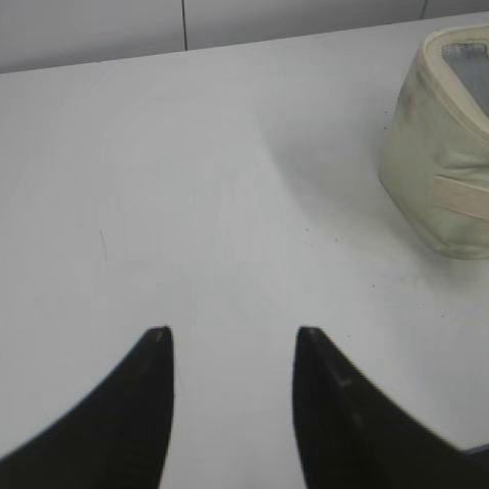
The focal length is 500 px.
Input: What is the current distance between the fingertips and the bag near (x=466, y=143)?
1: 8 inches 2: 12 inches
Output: 2
